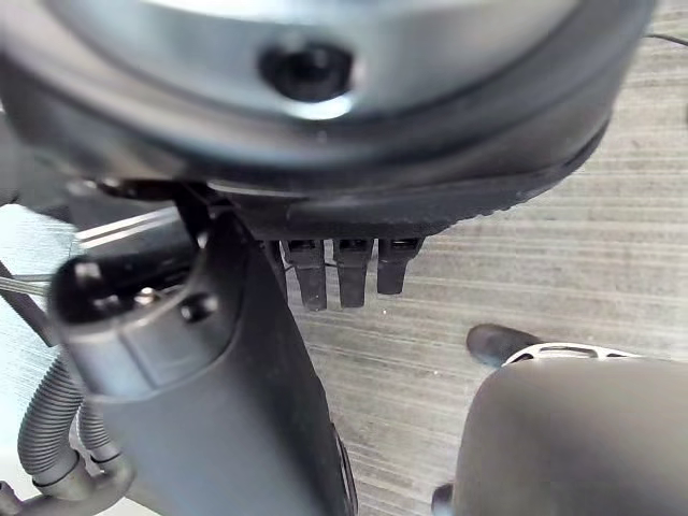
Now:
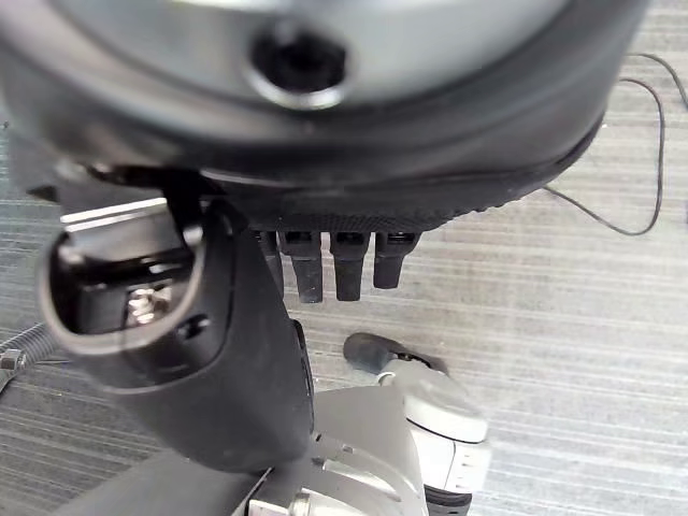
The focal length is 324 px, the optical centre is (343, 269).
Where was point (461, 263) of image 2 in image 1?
[615, 245]
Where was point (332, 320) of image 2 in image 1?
[453, 310]
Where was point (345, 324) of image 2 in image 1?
[468, 314]
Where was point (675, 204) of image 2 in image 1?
out of view
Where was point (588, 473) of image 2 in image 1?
out of view
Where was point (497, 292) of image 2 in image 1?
[663, 279]
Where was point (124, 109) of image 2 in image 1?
moved
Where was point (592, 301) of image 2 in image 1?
out of view
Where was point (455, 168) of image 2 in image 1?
on the gripper
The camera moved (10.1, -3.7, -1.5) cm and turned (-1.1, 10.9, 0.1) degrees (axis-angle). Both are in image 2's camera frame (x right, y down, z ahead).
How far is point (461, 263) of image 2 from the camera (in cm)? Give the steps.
Same point in image 1: (615, 245)
Lens distortion: small
With the camera's turn undone = (615, 245) rotated by (1.1, -10.9, -0.1) degrees = (524, 242)
Shift in x = 524 - 461 = 63 px
Pixels from centre = 524 - 343 = 181 px
Depth = (focal length · move right - pixels from centre · move ahead) / shift = (324 · 10.1 - 181 · (-1.5)) / 63 = (3272.4 - (-271.5)) / 63 = 3543.9 / 63 = 56.3 cm
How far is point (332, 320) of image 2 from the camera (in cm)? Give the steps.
Same point in image 1: (453, 310)
Lens distortion: small
With the camera's turn undone = (453, 310) rotated by (1.1, -10.9, -0.1) degrees = (388, 302)
Shift in x = 388 - 332 = 56 px
Pixels from centre = 388 - 343 = 45 px
Depth = (focal length · move right - pixels from centre · move ahead) / shift = (324 · 10.1 - 45 · (-1.5)) / 56 = (3272.4 - (-67.5)) / 56 = 3339.9 / 56 = 59.6 cm
